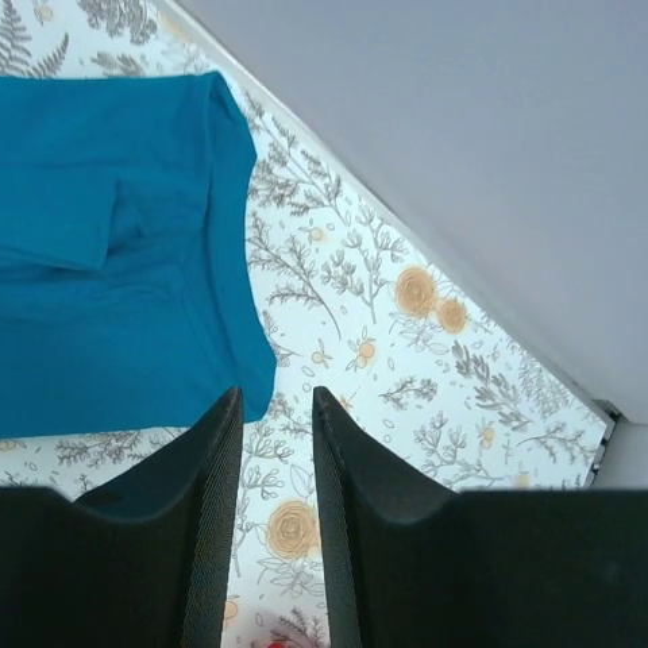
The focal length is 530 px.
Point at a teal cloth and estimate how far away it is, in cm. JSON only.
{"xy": [47, 270], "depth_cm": 30.5}
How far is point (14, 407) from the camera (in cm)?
29.6
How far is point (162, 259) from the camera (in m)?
0.334
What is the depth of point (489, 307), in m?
0.453
